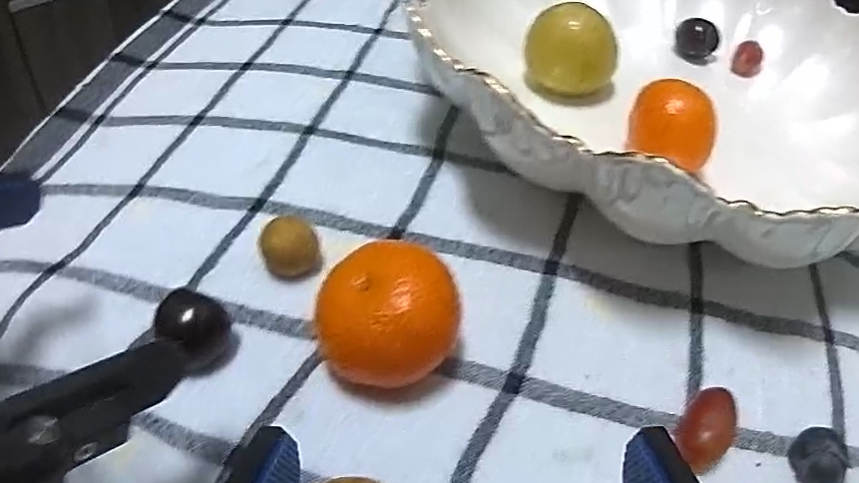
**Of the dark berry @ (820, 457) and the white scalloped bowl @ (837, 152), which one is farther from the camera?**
The white scalloped bowl

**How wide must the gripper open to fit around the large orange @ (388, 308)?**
4.4 centimetres

